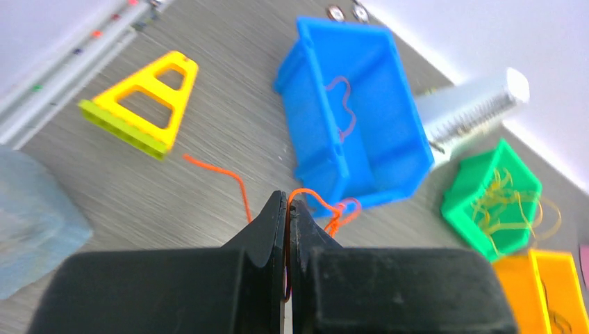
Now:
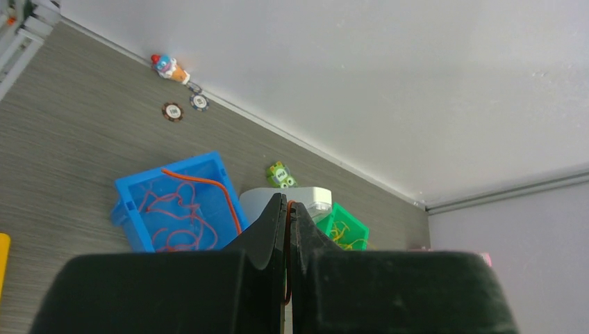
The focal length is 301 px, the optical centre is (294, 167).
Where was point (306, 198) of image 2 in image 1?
[496, 83]
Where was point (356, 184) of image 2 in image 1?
[517, 147]
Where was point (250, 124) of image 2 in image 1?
[406, 48]
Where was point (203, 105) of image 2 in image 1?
[364, 16]
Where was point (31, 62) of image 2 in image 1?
out of view
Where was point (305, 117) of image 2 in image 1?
[472, 46]
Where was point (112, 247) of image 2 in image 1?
[270, 111]
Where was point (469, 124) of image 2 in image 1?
out of view
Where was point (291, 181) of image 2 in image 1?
hidden
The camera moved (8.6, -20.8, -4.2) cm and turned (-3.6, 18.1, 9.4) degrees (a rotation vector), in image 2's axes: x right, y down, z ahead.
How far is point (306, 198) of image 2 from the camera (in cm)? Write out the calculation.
Match in image 1: (496, 83)
Lens distortion: small
Corrected for the turn = (496, 83) rotated by (3.6, -18.1, -9.4) degrees = (367, 54)
Shift in y = 54 − 198 = -144 px
Pixels from centre = 54 − 167 = -113 px
Depth = (focal length × move down − pixels from centre × move ahead) ÷ shift = (301 × (-20.8) − (-113) × (-4.2)) ÷ (-144) = (-6260.8 − 474.6) ÷ (-144) = -6735.4 ÷ (-144) = 46.8 cm
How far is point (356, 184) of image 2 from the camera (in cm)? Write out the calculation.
Match in image 1: (517, 147)
Lens distortion: small
Corrected for the turn = (517, 147) rotated by (3.6, -18.1, -9.4) degrees = (389, 108)
Shift in y = 108 − 184 = -76 px
Pixels from centre = 108 − 167 = -59 px
Depth = (focal length × move down − pixels from centre × move ahead) ÷ shift = (301 × (-20.8) − (-59) × (-4.2)) ÷ (-76) = (-6260.8 − 247.8) ÷ (-76) = -6508.6 ÷ (-76) = 85.6 cm
